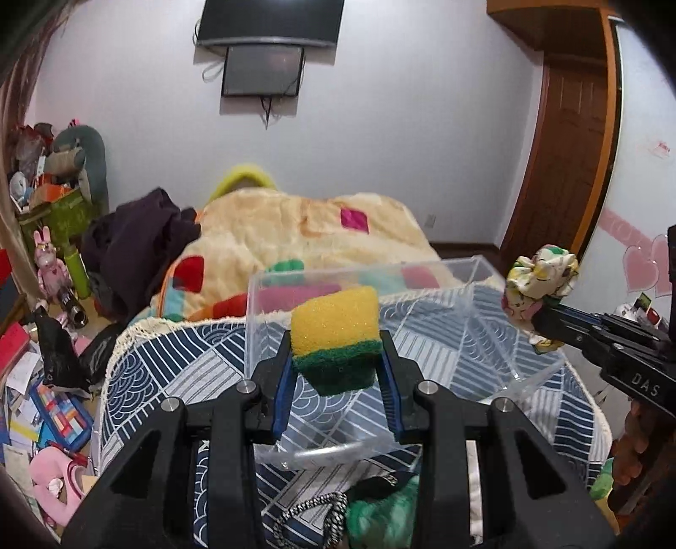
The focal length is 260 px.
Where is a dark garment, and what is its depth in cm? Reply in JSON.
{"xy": [130, 246], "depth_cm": 44.3}
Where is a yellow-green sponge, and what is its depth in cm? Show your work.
Pixel: (336, 346)
Edges: (291, 347), (379, 336)
Apparent span = √((379 − 291)² + (347 − 336)²) = 89 px
True span ≈ 3.3 cm
Depth = focal length × true span ÷ apparent span = 260 × 3.3 ÷ 89 = 9.6 cm
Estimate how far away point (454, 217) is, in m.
1.881
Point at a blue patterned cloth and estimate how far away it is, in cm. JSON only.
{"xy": [465, 353], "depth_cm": 25.2}
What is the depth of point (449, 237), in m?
1.982
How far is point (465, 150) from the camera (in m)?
1.563
